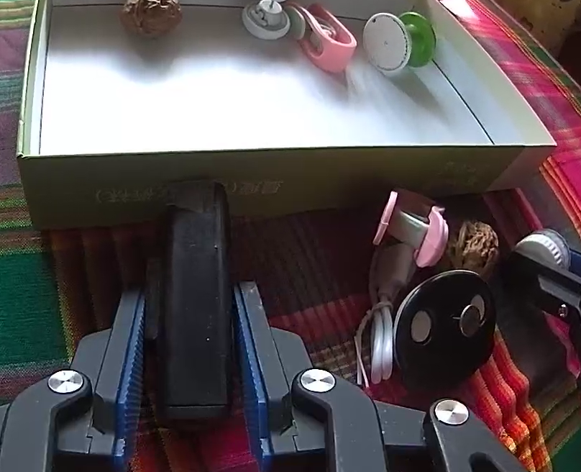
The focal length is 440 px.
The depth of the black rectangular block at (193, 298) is 10.7 centimetres.
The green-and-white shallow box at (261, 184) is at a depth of 14.2 centimetres.
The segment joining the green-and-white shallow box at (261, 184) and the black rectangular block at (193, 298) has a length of 5.0 centimetres.
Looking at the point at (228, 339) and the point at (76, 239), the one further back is the point at (76, 239).
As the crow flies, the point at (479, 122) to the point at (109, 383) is 24.9 centimetres.
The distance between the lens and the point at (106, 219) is 13.2 centimetres.
